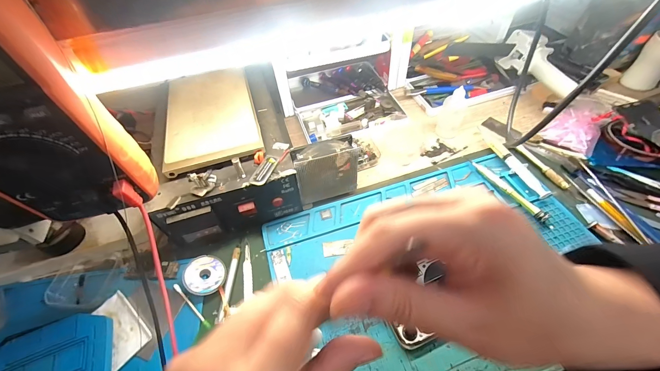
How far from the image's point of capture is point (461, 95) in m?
0.407

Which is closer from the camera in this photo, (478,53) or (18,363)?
(18,363)

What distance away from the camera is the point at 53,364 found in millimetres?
265

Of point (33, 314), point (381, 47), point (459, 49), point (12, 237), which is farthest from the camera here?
point (459, 49)

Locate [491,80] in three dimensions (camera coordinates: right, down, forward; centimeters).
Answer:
(29.8, -19.3, 51.5)

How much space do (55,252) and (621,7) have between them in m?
0.886

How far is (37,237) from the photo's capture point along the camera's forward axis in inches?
10.92

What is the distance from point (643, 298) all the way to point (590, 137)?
15.19 inches

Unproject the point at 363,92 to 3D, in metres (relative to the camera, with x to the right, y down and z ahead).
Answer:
(0.061, -0.166, 0.497)

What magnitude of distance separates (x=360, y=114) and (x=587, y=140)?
0.335 m

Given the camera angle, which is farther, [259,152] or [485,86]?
[485,86]

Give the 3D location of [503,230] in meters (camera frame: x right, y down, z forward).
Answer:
(0.067, 0.017, 0.107)

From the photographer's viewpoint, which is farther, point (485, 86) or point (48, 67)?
point (485, 86)

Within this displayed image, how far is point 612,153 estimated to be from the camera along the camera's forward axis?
1.298ft

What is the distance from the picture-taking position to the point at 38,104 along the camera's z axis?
14.8 centimetres

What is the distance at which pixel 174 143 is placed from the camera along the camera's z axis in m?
0.324

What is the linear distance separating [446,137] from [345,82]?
0.216m

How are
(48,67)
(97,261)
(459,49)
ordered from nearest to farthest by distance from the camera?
(48,67)
(97,261)
(459,49)

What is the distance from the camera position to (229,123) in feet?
1.134

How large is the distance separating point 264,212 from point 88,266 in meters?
0.227

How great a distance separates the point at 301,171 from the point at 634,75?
60.7 centimetres

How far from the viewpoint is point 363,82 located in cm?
51.5

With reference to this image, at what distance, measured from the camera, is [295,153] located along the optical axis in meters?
0.336
